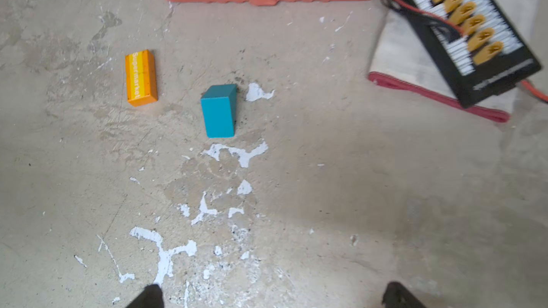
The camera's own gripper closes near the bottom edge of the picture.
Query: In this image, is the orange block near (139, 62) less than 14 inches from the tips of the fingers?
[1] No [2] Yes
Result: 2
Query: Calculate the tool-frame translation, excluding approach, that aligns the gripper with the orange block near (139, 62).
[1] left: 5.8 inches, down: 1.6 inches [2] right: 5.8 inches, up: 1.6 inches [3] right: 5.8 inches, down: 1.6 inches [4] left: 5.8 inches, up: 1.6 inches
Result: 4
